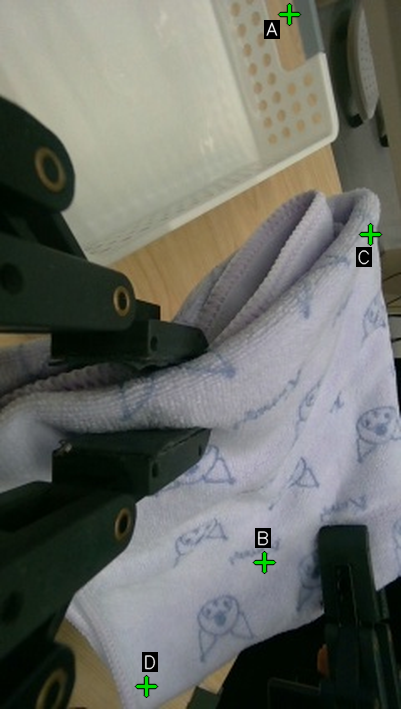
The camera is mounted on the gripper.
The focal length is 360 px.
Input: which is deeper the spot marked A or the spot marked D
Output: The spot marked A
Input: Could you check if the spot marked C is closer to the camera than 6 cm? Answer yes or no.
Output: No
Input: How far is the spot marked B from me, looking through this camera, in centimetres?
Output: 17.6 cm
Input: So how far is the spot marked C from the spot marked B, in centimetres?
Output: 15.4 cm
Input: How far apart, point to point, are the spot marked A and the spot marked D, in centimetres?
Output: 57.3 cm
